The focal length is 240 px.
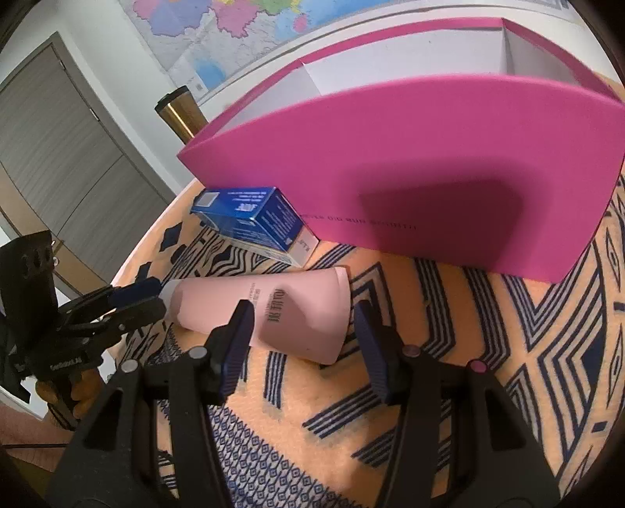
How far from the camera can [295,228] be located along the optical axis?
165mm

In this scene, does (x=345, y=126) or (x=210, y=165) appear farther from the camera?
(x=210, y=165)

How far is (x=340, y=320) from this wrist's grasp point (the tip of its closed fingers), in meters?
0.021

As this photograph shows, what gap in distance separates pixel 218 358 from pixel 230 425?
0.294 feet

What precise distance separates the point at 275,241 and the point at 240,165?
0.183 ft

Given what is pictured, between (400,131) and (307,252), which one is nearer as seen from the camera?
(400,131)

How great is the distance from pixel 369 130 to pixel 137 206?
4.832 feet

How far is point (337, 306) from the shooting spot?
0.135 metres

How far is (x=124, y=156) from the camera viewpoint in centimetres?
103.0

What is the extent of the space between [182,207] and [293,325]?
382 mm

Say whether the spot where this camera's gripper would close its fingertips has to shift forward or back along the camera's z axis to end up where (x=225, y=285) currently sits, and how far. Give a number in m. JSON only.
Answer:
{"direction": "forward", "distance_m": 0.038}

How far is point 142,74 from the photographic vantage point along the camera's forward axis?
0.561 m

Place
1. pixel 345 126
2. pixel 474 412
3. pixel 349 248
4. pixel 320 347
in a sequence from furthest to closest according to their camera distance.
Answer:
pixel 349 248 > pixel 320 347 > pixel 345 126 > pixel 474 412

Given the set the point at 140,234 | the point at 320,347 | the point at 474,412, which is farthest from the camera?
the point at 140,234

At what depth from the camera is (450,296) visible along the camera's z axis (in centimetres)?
11.2

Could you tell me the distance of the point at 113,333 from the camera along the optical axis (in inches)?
4.83

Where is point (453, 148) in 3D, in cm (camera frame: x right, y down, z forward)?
(5.2, -3.3, 6.6)

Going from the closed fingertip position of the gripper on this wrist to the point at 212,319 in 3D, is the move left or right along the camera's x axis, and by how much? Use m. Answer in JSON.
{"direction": "left", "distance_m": 0.067}

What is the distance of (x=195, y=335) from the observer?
18.2cm

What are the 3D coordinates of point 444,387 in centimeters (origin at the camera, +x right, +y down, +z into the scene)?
(4.8, 4.8, 6.1)

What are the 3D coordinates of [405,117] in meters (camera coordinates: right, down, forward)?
(0.034, -0.043, 0.067)

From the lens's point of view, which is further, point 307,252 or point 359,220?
point 307,252

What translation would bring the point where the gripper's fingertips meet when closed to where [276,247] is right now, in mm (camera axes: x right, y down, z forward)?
(-19, -35, 35)

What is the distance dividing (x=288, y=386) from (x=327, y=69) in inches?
14.41

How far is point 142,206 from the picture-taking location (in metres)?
1.176

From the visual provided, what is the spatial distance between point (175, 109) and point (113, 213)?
3.504ft

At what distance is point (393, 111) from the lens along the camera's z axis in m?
0.068
